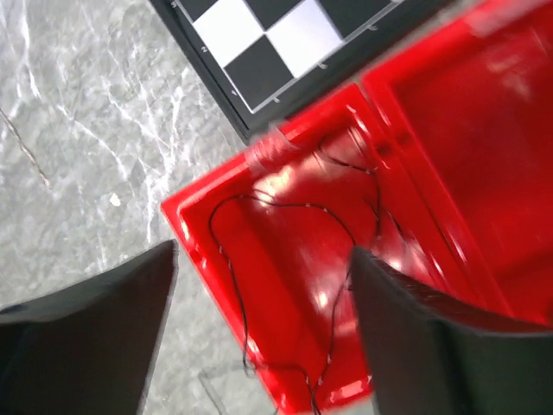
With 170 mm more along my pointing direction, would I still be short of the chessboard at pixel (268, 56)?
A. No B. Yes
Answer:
A.
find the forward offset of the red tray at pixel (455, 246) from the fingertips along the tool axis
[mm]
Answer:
5 mm
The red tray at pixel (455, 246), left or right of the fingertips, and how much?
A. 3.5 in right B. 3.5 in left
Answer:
A.
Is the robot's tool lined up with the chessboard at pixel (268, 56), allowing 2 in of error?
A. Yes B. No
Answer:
A.
